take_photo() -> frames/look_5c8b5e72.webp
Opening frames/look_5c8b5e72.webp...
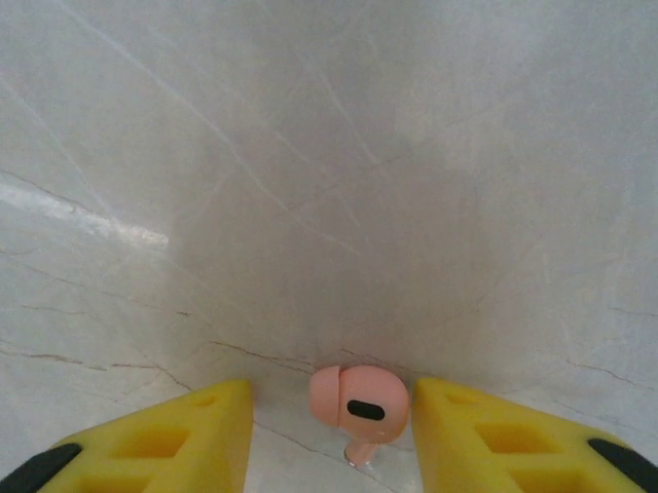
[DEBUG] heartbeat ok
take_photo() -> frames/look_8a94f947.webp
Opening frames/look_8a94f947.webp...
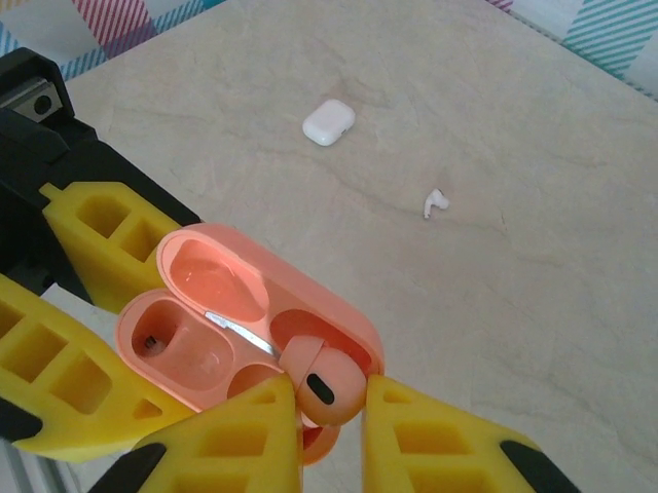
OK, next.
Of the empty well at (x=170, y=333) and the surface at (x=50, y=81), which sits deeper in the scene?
surface at (x=50, y=81)
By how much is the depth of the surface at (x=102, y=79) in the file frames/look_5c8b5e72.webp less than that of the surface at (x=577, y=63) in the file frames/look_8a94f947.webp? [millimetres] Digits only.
440
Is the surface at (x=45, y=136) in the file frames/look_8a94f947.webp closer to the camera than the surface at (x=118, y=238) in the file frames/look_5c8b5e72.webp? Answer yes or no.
No.
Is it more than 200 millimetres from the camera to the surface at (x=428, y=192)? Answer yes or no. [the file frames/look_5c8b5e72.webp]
No.
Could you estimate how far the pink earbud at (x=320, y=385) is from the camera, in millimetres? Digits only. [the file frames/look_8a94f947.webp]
84
